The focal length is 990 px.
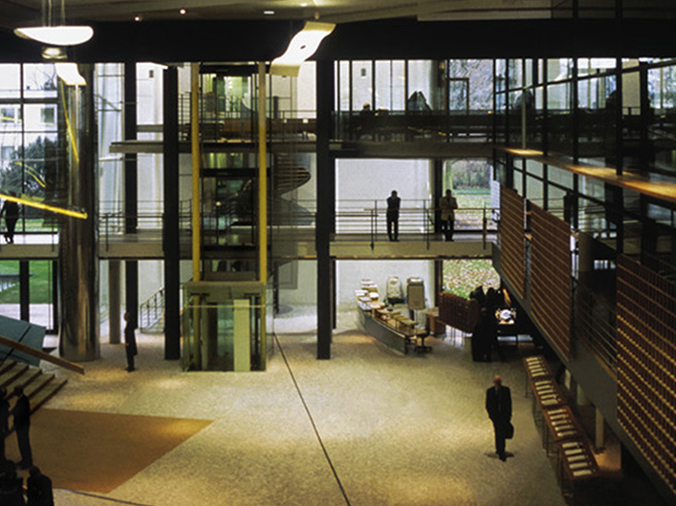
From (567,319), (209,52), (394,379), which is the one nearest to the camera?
(567,319)

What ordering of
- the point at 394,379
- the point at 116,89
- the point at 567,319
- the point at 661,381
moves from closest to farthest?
the point at 661,381 < the point at 567,319 < the point at 394,379 < the point at 116,89

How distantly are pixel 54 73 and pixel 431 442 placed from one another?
596 inches

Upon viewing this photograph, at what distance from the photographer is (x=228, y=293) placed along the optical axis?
2070 centimetres

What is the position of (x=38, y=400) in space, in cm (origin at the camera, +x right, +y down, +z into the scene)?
(-537, 265, 1779)

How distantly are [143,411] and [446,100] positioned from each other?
41.3 ft

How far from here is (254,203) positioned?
21747 millimetres

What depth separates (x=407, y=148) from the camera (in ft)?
75.8

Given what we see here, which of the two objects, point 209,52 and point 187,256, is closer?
point 209,52

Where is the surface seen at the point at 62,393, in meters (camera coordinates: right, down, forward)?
(-5.18, 2.65, 18.66)

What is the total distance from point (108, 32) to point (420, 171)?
45.6 ft

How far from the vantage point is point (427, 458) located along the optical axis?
570 inches

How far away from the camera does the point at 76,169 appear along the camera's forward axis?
71.7 feet

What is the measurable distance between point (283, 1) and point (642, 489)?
862 cm

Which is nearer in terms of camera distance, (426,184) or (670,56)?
(670,56)

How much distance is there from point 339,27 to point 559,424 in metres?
7.06

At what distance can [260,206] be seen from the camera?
21.3 metres

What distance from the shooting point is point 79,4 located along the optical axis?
1515 cm

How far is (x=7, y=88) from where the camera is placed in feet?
83.1

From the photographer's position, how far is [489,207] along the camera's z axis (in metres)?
25.9

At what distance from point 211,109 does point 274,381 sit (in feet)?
20.3

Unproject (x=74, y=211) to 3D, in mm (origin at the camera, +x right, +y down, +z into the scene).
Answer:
(-3514, -554, 13204)

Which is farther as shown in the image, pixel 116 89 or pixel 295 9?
pixel 116 89
